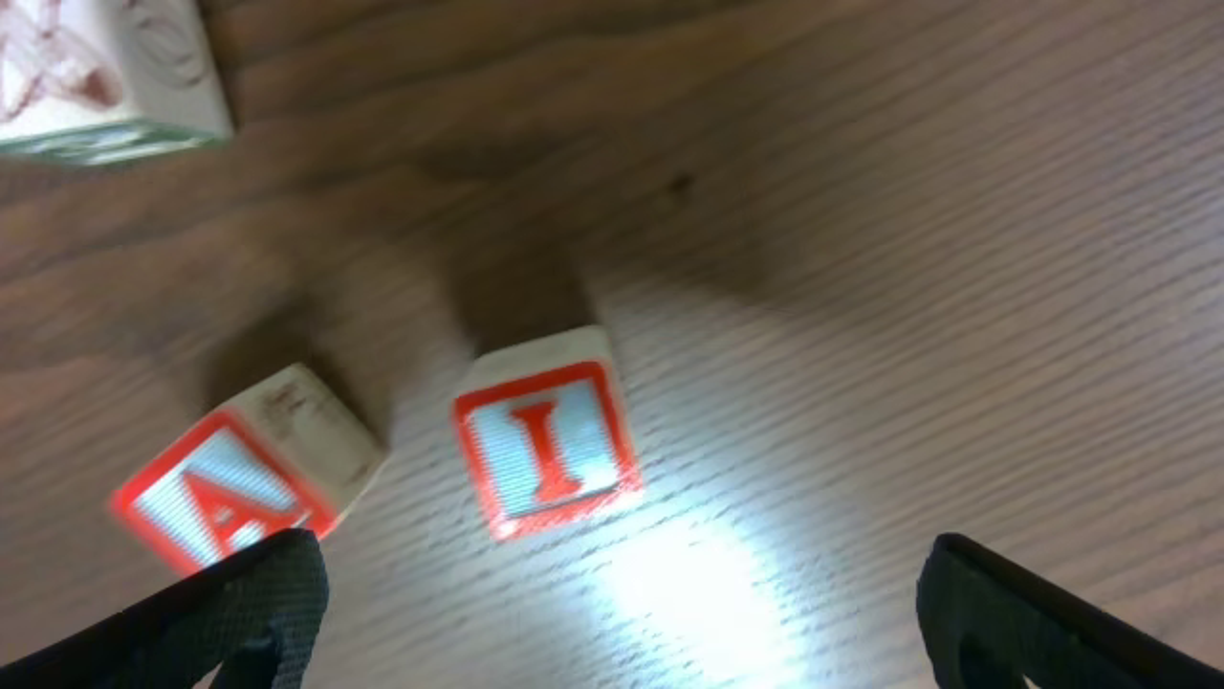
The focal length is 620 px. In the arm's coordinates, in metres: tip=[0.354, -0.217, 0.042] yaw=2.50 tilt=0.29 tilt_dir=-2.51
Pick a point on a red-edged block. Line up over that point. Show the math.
Red-edged block: pixel (542, 427)
Spot straight below the gripper: (602, 506)
Gap right in the picture ≈ -0.011 m
Gap up in the picture ≈ 0.016 m
Picture right, in the arm's axes = (cos(yaw), sin(yaw)) = (cos(2.50), sin(2.50)) = (-0.801, 0.598)
Picture up, in the arm's axes = (-sin(yaw), cos(yaw)) = (-0.598, -0.801)
Move = gap right · picture right + gap up · picture up = -0.011 · (-0.801, 0.598) + 0.016 · (-0.598, -0.801) = (-0.001, -0.019) m
New position = tip + move = (0.354, -0.217) + (-0.001, -0.019) = (0.353, -0.236) m
Distance to move = √((-0.001)² + (-0.019)²) = 0.019 m
Lined up already (within 0.02 m)? 0.019 < 0.02, so yes
